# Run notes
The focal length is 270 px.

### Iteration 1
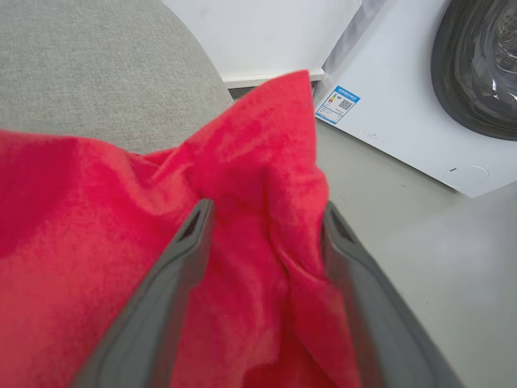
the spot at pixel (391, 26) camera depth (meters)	0.546
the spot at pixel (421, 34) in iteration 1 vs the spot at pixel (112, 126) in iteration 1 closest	spot at pixel (112, 126) in iteration 1
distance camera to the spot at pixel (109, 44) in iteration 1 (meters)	0.196

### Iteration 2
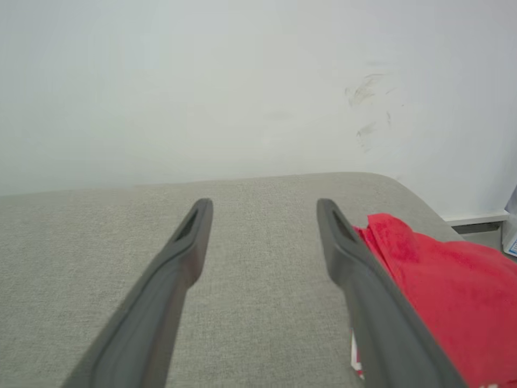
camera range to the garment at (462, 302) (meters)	0.209
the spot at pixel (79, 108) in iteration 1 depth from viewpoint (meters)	0.157

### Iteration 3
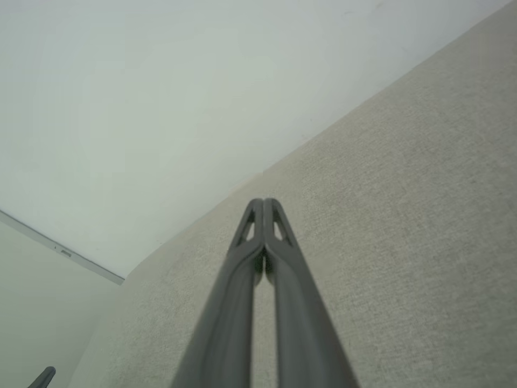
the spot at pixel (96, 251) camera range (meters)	1.024
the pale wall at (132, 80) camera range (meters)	0.605
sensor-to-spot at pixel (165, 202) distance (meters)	0.818
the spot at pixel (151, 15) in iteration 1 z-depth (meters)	0.251
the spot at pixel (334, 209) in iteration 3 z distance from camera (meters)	0.283
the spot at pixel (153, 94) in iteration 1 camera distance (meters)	0.188
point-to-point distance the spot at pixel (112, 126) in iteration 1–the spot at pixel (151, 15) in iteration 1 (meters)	0.162
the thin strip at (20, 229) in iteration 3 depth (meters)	1.012
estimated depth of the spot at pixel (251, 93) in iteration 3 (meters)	0.590
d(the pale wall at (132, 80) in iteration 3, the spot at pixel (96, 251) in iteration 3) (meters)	0.726
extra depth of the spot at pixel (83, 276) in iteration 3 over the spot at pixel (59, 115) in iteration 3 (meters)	0.414
